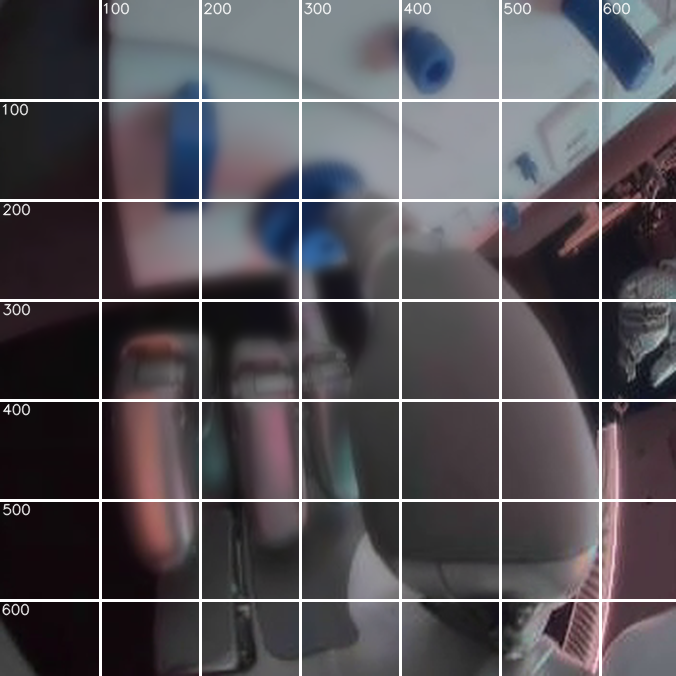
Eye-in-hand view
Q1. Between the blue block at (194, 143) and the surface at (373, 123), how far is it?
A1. 7.3 centimeters

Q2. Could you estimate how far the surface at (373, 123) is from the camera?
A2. 9.3 centimeters

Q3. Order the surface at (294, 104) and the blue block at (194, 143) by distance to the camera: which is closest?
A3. the blue block at (194, 143)

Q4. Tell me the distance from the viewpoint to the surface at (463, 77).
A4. 7.3 centimeters

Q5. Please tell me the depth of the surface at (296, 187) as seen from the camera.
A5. 10.5 centimeters

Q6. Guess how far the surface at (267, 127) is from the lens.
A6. 7.9 centimeters

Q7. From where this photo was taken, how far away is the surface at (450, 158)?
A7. 13.0 centimeters

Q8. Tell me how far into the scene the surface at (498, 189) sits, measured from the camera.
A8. 18.7 centimeters

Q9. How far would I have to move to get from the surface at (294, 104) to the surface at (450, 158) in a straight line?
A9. 10.2 centimeters

